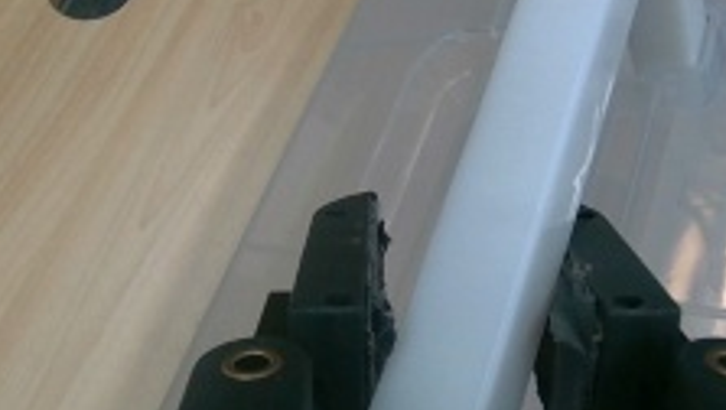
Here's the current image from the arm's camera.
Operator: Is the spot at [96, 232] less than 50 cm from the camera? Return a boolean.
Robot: True
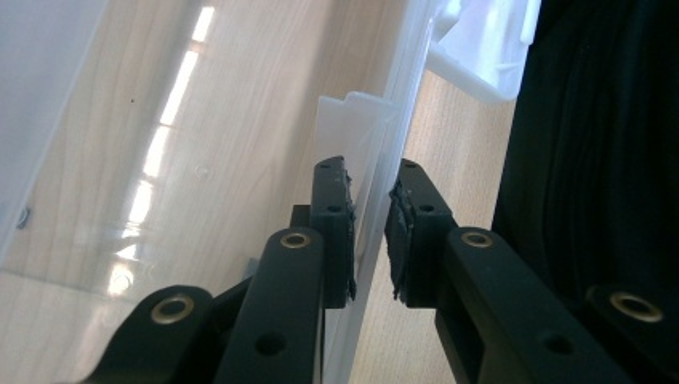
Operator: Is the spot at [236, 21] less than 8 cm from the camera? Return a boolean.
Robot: False
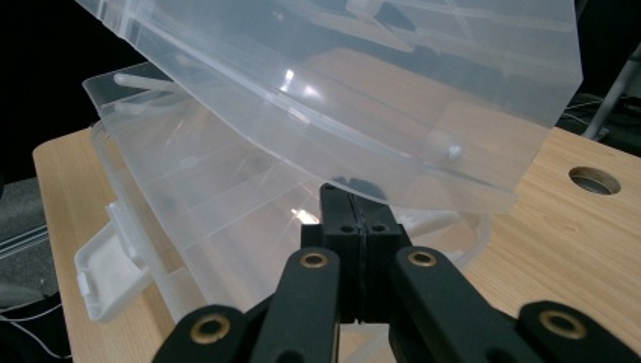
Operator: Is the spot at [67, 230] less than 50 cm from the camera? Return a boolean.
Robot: True
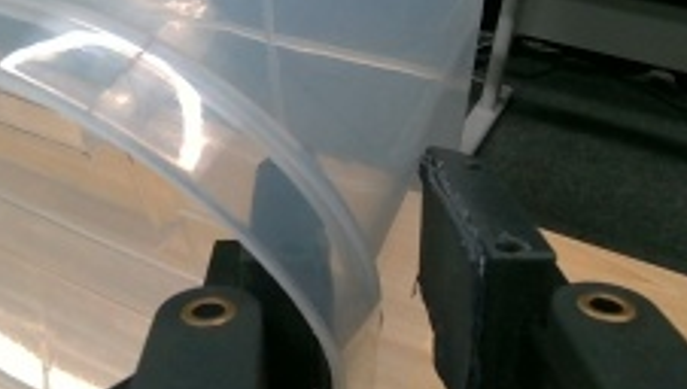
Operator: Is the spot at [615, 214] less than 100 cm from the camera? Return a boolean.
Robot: False
